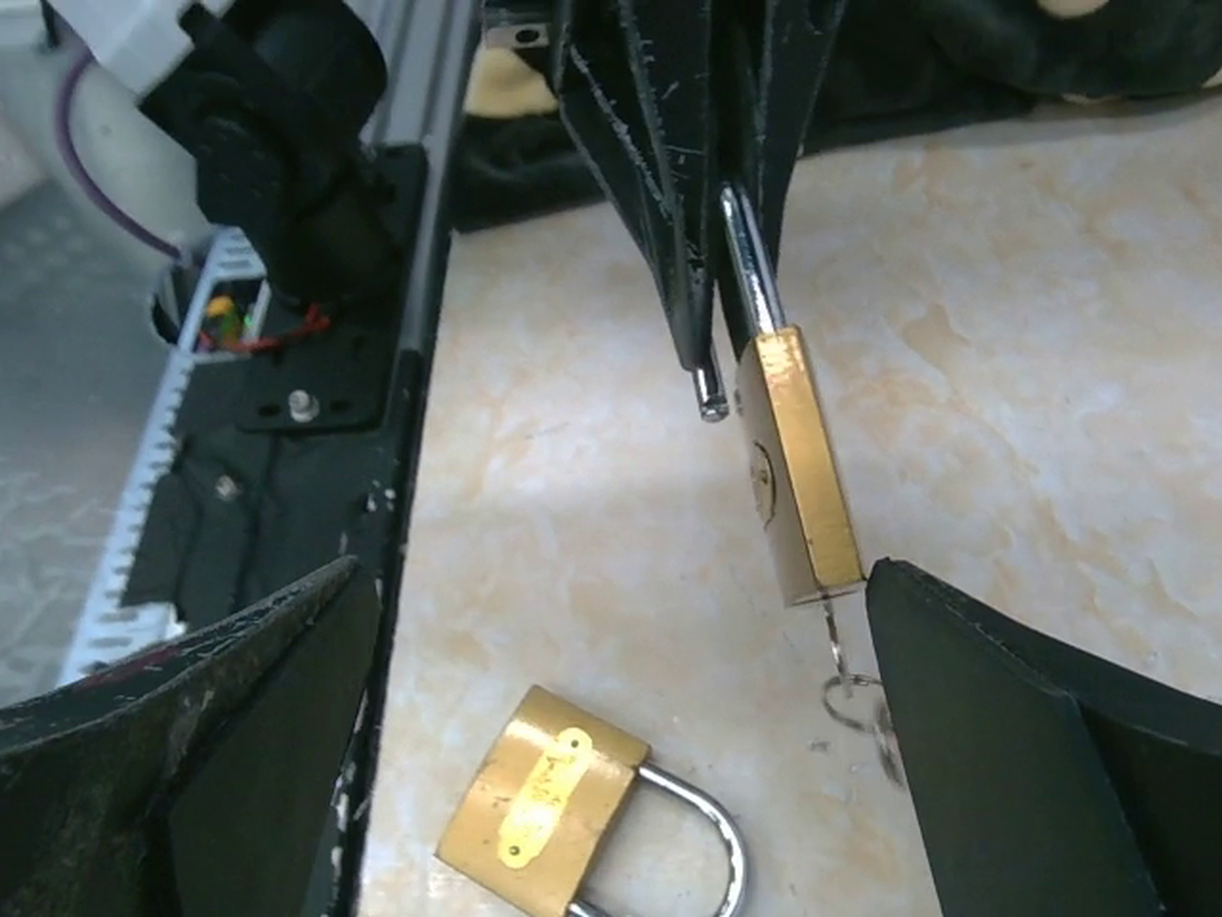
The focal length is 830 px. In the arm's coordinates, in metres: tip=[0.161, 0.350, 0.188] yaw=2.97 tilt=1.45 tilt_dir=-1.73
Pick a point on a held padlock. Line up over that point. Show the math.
Held padlock: at (799, 469)
Where the gripper would land: (664, 786)
Gap right in the picture ≈ 0.031 m
Gap up in the picture ≈ 0.015 m
Picture right, in the arm's axes = (cos(yaw), sin(yaw)) = (cos(2.97), sin(2.97)) = (-0.985, 0.171)
Picture up, in the arm's axes = (-sin(yaw), cos(yaw)) = (-0.171, -0.985)
Move = gap right × picture right + gap up × picture up = 0.031 × (-0.985, 0.171) + 0.015 × (-0.171, -0.985) = (-0.033, -0.009) m
New position = tip + move = (0.161, 0.350) + (-0.033, -0.009) = (0.128, 0.341) m
Length of the move = √((-0.033)² + (-0.009)²) = 0.034 m
Lined up before the move (within 0.02 m)? 0.034 ≥ 0.02, so no
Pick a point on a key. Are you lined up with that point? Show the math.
Key: at (837, 640)
Where the gripper would land: (664, 786)
Gap right in the picture ≈ 0.067 m
Gap up in the picture ≈ 0.053 m
Picture right, in the arm's axes = (cos(yaw), sin(yaw)) = (cos(2.97), sin(2.97)) = (-0.985, 0.171)
Picture up, in the arm's axes = (-sin(yaw), cos(yaw)) = (-0.171, -0.985)
Move = gap right × picture right + gap up × picture up = 0.067 × (-0.985, 0.171) + 0.053 × (-0.171, -0.985) = (-0.075, -0.041) m
New position = tip + move = (0.161, 0.350) + (-0.075, -0.041) = (0.086, 0.309) m
Length of the move = √((-0.075)² + (-0.041)²) = 0.085 m
Lined up (within 0.02 m)? 0.085 ≥ 0.02, so no
